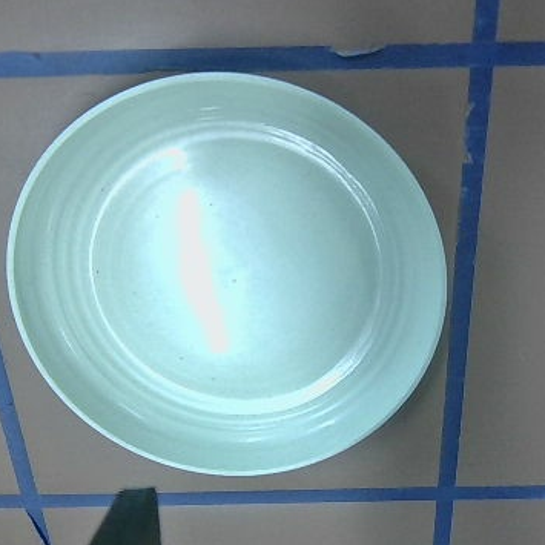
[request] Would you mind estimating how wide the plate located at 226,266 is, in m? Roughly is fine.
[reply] 0.19 m
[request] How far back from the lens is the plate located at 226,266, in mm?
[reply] 336 mm
